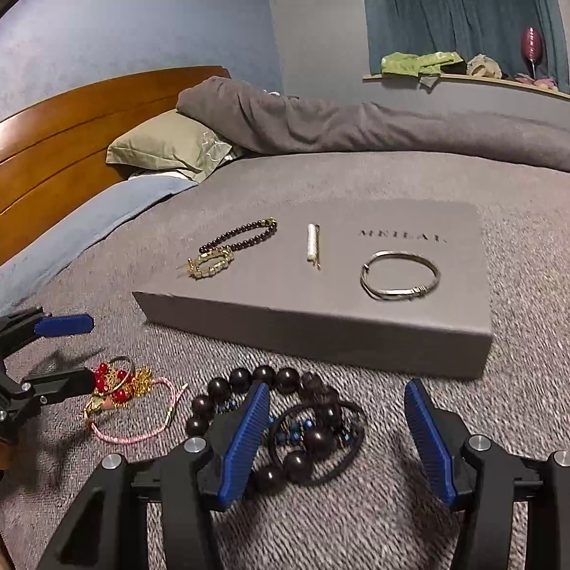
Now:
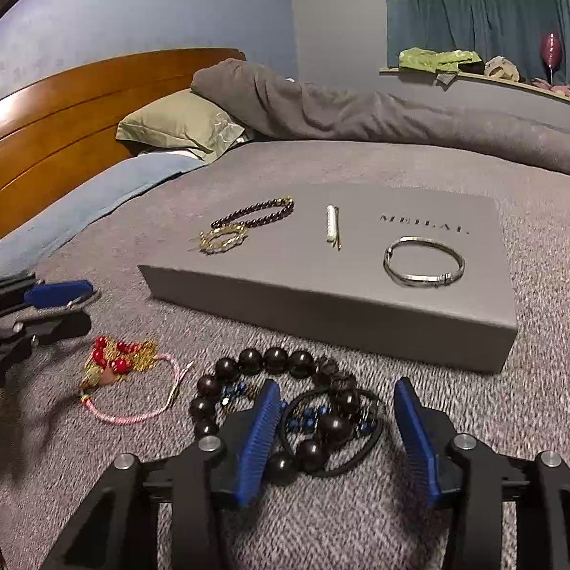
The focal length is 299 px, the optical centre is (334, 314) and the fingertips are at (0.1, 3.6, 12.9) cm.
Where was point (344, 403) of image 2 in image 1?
[326, 417]
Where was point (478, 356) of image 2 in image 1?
[456, 363]
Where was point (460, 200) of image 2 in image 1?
[439, 209]
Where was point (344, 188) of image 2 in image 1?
[327, 204]
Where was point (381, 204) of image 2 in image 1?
[360, 219]
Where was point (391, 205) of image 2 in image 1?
[370, 219]
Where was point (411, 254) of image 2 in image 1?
[387, 268]
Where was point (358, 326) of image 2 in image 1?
[339, 341]
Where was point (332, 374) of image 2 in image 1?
[315, 389]
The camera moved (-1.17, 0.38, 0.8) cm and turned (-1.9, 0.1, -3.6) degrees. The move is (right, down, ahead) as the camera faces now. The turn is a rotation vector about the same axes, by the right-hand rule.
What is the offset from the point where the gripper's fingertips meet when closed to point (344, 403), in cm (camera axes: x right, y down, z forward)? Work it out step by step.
Match in image 1: (326, 417)
Lens distortion: small
Without the rotation = (326, 417) rotated by (1.9, -0.1, 3.6) degrees = (319, 405)
Shift in x = 319 - 344 = -25 px
Pixels from centre = 319 - 334 = -15 px
Depth = (focal length * move right - pixels from centre * move ahead) / shift = (299 * (-1.17) - (-15) * 0.8) / (-25) = (-349.83 - (-12)) / (-25) = -337.83 / (-25) = 13.5 cm
Right of the camera = (x - centre x) * depth / focal length = (344 - 334) * 13.5 / 299 = 0.5 cm
Down from the camera = (y - centre y) * depth / focal length = (403 - 314) * 13.5 / 299 = 4.0 cm
From the fingertips = (right, down, depth) - fingertips = (0.5, 4.0, 13.5) - (0.1, 3.6, 12.9) = (0.4, 0.4, 0.6) cm
Is that point where the fingertips would close? yes
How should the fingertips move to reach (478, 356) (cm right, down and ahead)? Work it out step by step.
Match in image 1: (456, 363)
Lens distortion: too large to triangulate
Depth ≈ 14.1 cm
Right of the camera ≈ 7.5 cm
Down from the camera ≈ 2.1 cm
From the fingertips = (right, down, depth) - fingertips = (7.5, 2.1, 14.1) - (0.1, 3.6, 12.9) = (7.4, -1.5, 1.2) cm
Is that point where the fingertips would close? no
